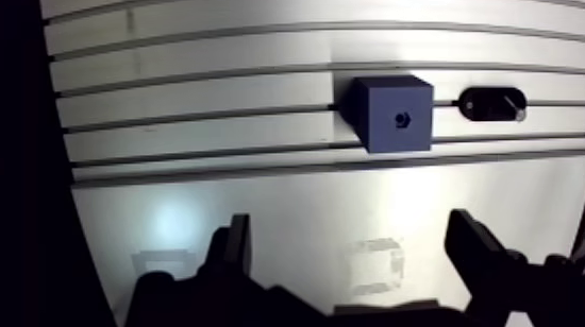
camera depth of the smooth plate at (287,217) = 53.5 cm
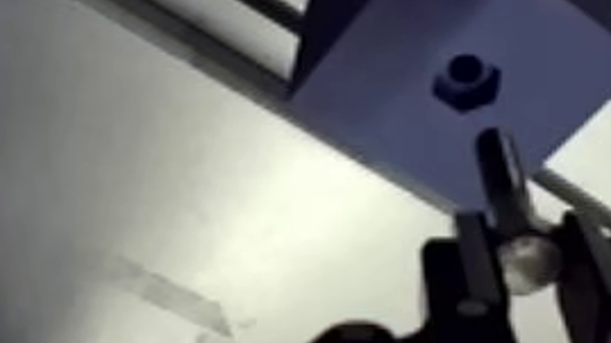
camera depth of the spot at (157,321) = 40.9 cm
